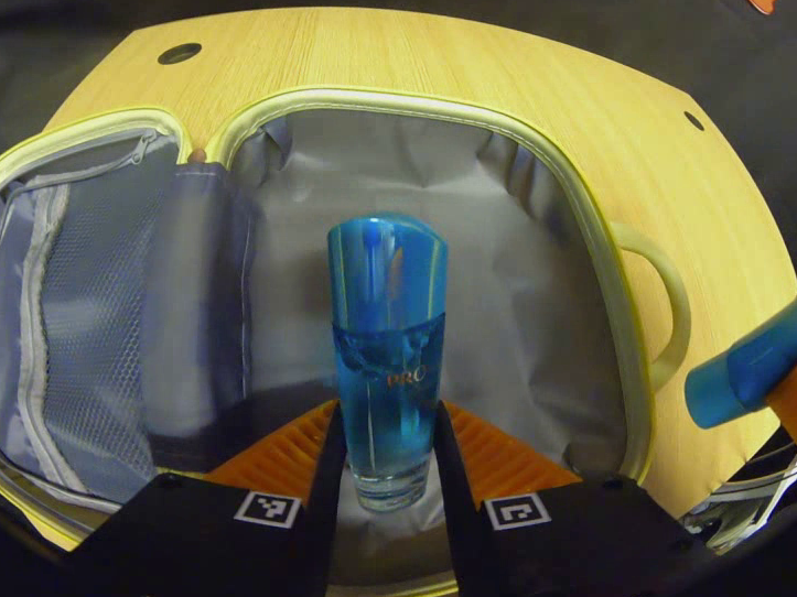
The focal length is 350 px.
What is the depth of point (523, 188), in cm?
23.6
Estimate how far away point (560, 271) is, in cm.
20.9
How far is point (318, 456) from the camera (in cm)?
9.6
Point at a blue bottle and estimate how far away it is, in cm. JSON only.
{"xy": [386, 248], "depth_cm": 9.8}
